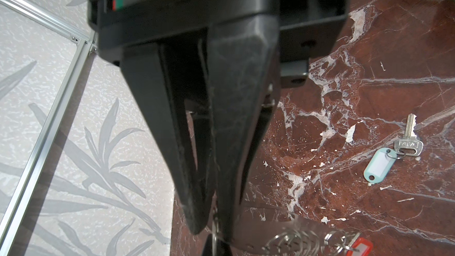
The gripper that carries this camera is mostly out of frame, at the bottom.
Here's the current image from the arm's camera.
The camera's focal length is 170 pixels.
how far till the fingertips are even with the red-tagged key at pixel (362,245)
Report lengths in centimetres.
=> 8.4 centimeters
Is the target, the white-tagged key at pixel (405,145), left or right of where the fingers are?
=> right
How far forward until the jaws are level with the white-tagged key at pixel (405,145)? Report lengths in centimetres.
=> 13.7 centimeters
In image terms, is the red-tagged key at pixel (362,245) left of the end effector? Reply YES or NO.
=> NO
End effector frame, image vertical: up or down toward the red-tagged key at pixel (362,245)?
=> down
